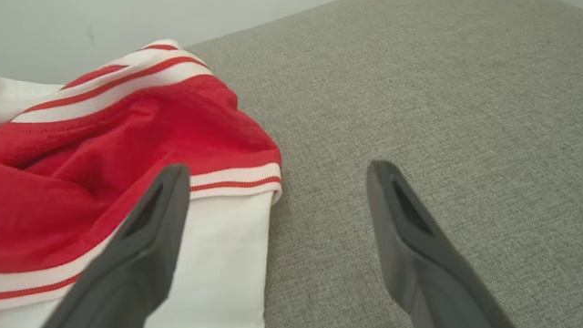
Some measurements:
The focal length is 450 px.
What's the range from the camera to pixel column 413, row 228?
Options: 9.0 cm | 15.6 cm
9.0 cm
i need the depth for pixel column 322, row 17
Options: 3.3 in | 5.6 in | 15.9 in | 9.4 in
15.9 in
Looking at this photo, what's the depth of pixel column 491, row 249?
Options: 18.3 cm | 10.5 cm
18.3 cm
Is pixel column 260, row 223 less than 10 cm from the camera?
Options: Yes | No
No
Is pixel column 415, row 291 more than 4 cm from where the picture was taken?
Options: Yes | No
Yes
